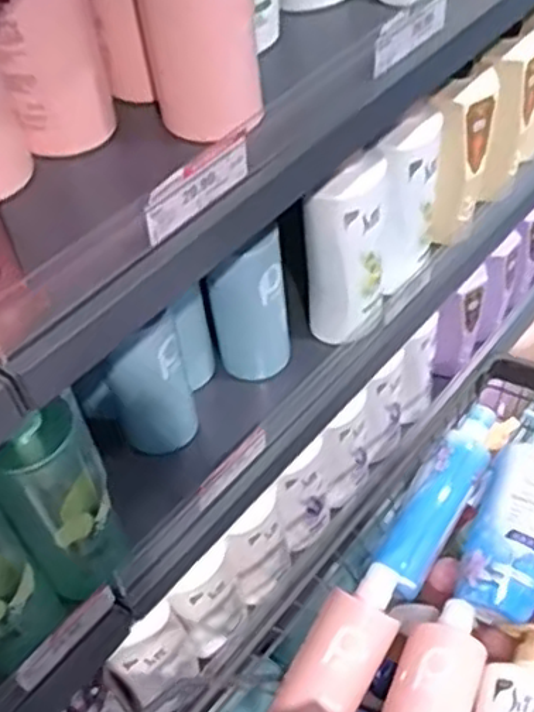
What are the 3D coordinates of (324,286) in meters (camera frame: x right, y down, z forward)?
(0.065, -0.071, 0.869)

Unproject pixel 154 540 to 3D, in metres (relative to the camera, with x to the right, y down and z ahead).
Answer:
(-0.105, 0.178, 0.748)

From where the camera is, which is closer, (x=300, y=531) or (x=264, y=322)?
(x=264, y=322)

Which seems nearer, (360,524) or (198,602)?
(198,602)

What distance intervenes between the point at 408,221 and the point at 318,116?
0.935 ft

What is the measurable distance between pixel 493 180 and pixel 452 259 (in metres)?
0.112

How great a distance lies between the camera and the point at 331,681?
726 mm

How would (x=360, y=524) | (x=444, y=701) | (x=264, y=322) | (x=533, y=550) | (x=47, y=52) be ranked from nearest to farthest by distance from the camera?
(x=47, y=52)
(x=444, y=701)
(x=533, y=550)
(x=264, y=322)
(x=360, y=524)

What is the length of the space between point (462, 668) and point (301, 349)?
40.7 cm

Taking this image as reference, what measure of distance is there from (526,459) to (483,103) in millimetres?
397

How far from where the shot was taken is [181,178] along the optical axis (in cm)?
55.4

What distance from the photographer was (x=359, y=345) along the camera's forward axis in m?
0.916

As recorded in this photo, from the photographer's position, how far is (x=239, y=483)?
81.5cm

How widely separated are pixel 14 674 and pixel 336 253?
503 mm

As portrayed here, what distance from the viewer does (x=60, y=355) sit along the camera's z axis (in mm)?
519

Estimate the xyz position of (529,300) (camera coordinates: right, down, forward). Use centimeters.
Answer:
(48.0, -9.6, 143.0)

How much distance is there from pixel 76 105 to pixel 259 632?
0.711 m

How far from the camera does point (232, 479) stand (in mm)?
805

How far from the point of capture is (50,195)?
0.634 meters

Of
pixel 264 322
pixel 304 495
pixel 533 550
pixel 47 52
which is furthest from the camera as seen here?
pixel 304 495

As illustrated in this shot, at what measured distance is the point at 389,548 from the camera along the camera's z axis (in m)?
0.835

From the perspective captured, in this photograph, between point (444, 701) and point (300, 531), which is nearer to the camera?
point (444, 701)

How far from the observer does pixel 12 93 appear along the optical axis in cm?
60.5
